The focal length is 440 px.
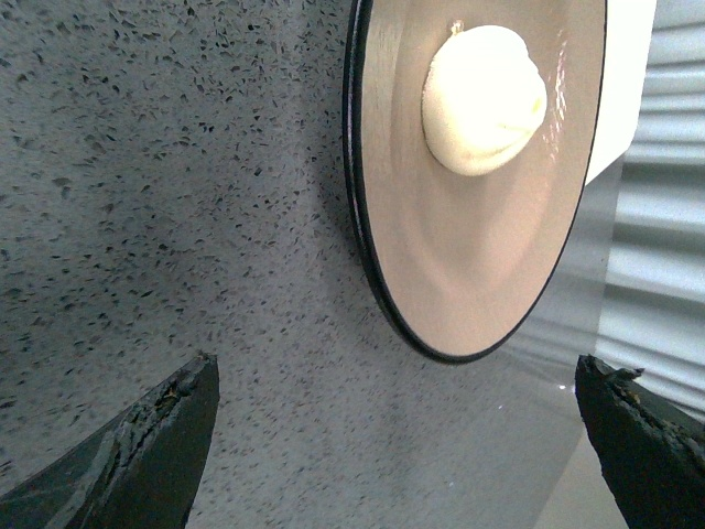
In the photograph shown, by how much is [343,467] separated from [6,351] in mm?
170

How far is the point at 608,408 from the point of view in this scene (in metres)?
0.088

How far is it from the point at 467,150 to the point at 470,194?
62mm

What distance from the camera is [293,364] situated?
18.8cm

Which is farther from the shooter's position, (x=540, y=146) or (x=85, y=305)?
(x=540, y=146)

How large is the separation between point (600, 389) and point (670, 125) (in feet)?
1.894

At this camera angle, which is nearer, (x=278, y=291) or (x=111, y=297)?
(x=111, y=297)

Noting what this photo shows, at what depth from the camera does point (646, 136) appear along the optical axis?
543 millimetres

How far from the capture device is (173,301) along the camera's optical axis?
0.141m

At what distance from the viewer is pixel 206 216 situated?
14.3 cm

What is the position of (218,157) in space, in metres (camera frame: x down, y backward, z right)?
(-0.037, -0.142, -0.044)

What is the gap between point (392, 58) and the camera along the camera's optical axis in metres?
0.135

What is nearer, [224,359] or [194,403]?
[194,403]

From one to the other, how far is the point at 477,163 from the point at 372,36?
7.9cm

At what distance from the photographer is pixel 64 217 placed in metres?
0.113

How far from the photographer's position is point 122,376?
134 millimetres

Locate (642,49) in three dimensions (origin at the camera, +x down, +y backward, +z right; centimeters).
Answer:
(-24.2, -47.5, 31.7)

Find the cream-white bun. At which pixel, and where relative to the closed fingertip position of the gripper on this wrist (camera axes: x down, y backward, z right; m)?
[485,98], offset (-0.085, -0.060, 0.041)
